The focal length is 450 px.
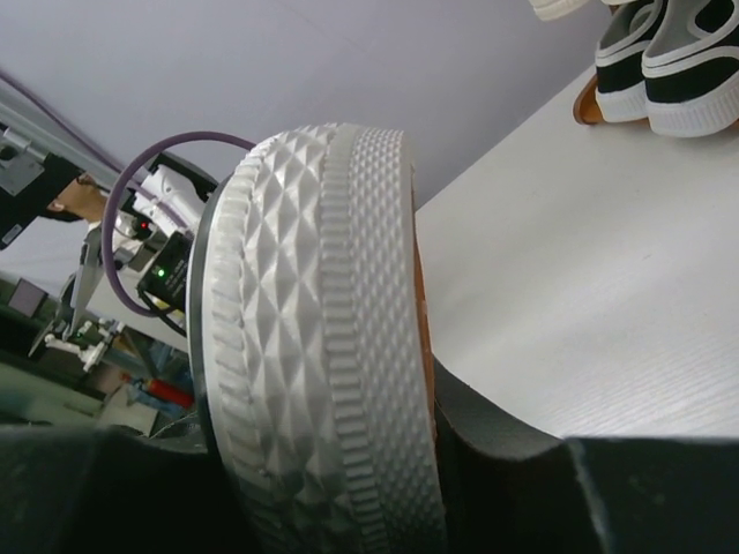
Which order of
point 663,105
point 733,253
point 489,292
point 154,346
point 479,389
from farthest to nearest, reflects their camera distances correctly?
point 154,346, point 489,292, point 479,389, point 663,105, point 733,253

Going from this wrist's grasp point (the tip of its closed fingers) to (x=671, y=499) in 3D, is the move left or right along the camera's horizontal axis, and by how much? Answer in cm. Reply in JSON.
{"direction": "right", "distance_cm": 2.4}

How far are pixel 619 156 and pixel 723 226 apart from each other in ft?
0.530

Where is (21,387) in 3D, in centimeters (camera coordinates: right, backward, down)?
(-281.0, -360.9, 85.9)

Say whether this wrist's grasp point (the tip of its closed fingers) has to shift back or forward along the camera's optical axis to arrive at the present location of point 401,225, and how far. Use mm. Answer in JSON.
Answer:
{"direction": "back", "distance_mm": 78}

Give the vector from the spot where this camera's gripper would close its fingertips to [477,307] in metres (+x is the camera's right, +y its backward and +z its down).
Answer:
(0.137, -0.411, 0.013)

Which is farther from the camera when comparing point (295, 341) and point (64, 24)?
point (64, 24)

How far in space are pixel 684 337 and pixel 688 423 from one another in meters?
0.069

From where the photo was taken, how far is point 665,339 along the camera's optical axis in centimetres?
36.7

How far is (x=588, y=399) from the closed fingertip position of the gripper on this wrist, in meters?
0.320

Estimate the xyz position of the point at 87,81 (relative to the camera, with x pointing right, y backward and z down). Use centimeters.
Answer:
(-45.3, -71.8, -32.1)

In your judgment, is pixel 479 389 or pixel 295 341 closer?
pixel 295 341

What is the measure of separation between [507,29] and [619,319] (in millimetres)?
474

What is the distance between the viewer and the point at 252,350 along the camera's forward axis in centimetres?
6.4

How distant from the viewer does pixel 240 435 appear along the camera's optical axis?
6.4 cm

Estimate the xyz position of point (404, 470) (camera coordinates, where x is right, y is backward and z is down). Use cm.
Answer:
(0.5, -6.6, 2.8)

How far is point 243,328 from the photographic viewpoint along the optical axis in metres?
0.066

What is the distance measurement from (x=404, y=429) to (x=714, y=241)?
0.428 m

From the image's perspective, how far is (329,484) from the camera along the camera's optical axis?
6.4 cm

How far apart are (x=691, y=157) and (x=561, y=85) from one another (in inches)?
13.01

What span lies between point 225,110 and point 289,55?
144 mm

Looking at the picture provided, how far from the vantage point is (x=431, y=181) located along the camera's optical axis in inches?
32.76

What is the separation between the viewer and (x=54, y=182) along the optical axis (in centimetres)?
83.2

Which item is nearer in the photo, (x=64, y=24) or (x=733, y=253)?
(x=733, y=253)

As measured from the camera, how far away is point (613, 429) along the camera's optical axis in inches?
14.24

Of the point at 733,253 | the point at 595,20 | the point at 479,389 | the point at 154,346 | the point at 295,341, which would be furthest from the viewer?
the point at 154,346

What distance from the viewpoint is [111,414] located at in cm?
382.0
